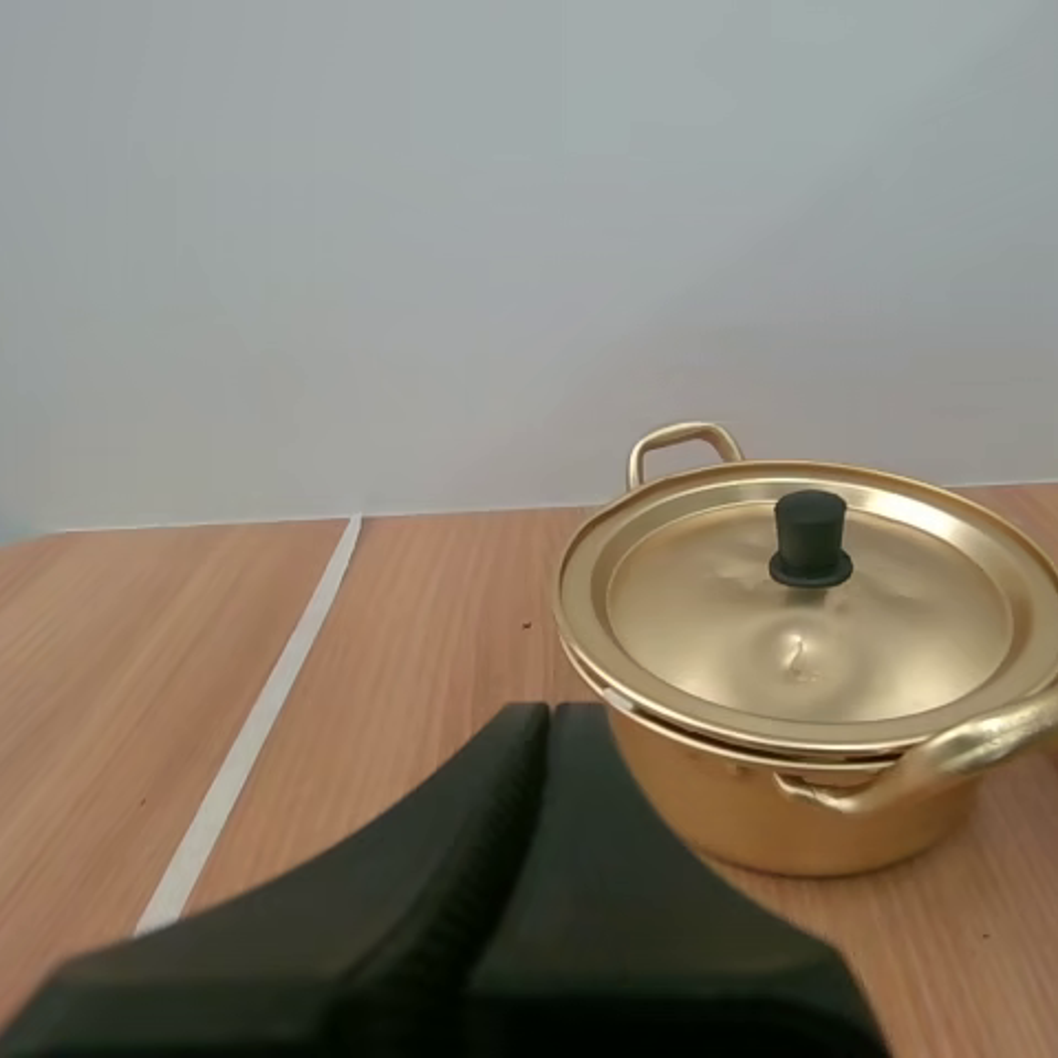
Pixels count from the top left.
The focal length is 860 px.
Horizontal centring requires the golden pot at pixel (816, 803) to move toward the left.
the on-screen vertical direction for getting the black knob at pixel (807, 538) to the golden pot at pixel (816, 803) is down
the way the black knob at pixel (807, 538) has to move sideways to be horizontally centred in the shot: left.
